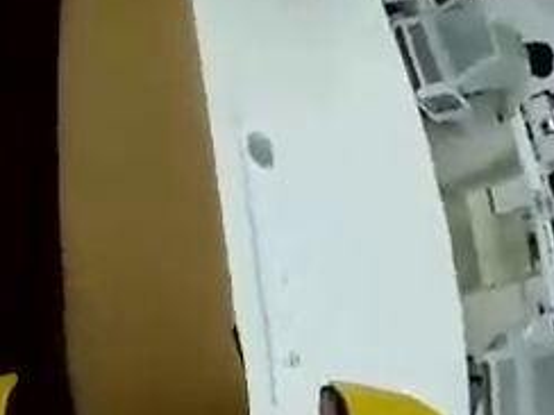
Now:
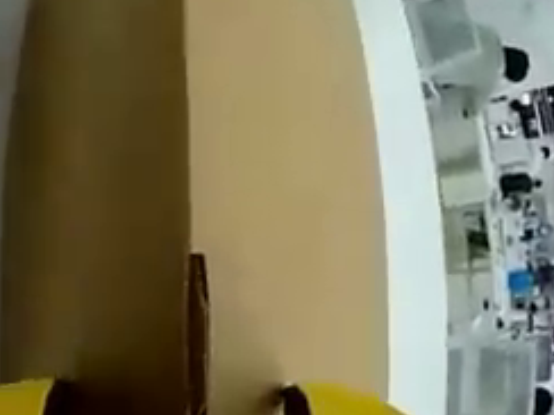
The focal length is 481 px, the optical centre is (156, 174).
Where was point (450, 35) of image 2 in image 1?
[470, 41]
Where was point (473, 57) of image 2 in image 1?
[493, 62]
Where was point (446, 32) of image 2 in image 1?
[466, 40]
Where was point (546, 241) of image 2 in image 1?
out of view
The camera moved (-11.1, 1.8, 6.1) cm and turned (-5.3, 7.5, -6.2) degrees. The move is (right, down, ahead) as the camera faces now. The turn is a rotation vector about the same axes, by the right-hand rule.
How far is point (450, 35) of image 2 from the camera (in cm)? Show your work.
Match in image 1: (470, 41)
Lens distortion: too large to triangulate
Depth ≈ 216.2 cm
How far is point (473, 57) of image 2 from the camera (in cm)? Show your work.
Match in image 1: (493, 62)
Lens distortion: too large to triangulate
Depth ≈ 209.8 cm
